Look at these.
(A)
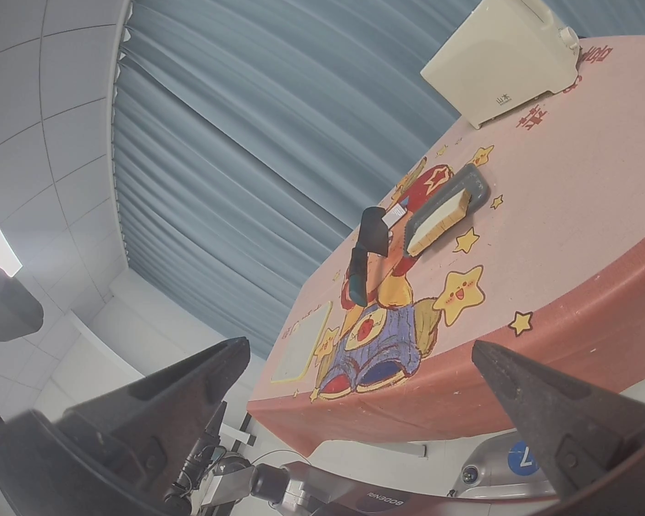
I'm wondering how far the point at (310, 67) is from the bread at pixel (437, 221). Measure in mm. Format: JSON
{"result_mm": 1067}
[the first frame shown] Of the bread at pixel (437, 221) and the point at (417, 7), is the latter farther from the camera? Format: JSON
{"result": true}
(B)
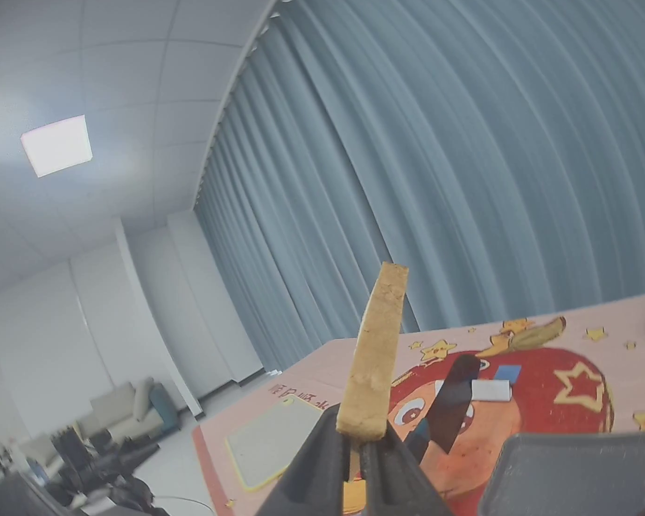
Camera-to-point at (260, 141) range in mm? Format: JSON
{"result_mm": 1802}
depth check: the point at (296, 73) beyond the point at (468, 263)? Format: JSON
{"result": true}
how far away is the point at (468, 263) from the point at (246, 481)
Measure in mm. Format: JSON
{"result_mm": 1054}
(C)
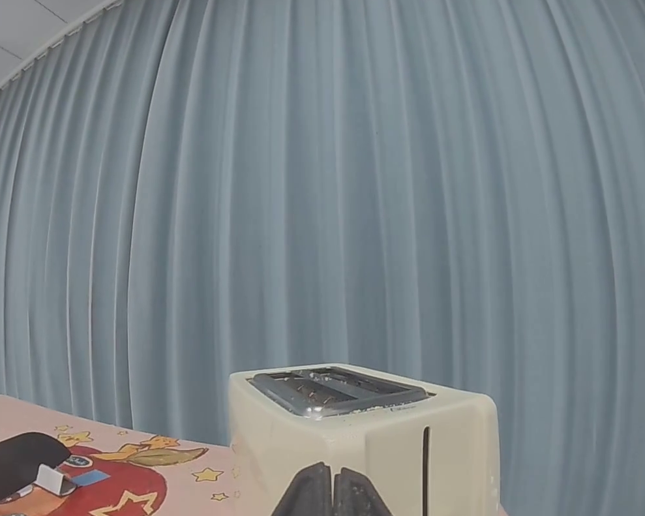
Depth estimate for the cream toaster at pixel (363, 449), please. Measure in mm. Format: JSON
{"result_mm": 128}
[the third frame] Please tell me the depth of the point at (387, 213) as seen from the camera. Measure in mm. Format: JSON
{"result_mm": 985}
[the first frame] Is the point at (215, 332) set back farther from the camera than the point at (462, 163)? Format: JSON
{"result": true}
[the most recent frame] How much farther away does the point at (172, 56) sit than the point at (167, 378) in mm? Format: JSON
{"result_mm": 225}
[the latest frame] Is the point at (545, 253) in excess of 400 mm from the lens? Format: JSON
{"result": true}
